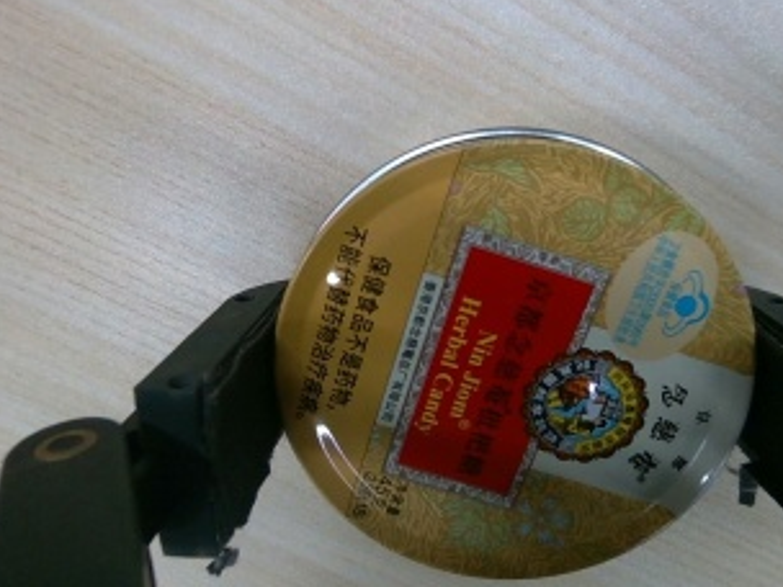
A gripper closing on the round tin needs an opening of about 2.4 inches.
